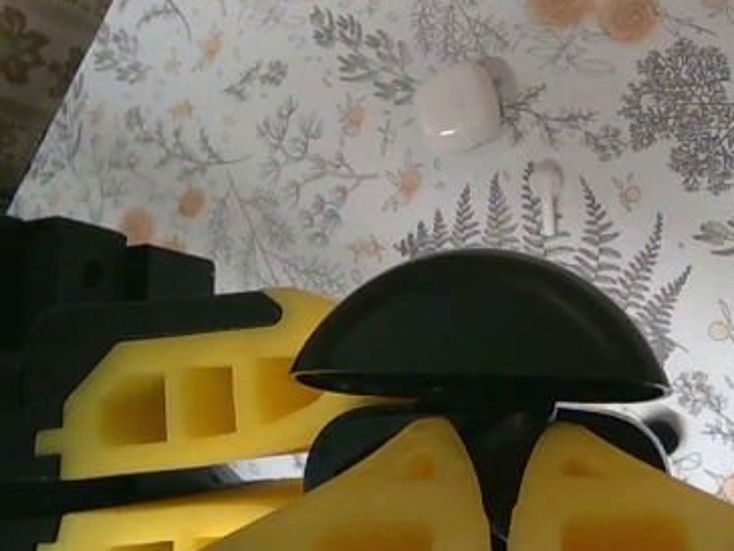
toward the lid at column 482, row 321, the camera-relative depth direction for the small white pod at column 458, row 103: closer
To reach the horizontal middle of the picture, the lid at column 482, row 321 must slide left.
Sliding the small white pod at column 458, row 103 over to the lid at column 482, row 321 would move it in the image in this vertical direction: down.
The correct sideways move for the gripper to avoid the small white pod at column 458, row 103 is to the right.
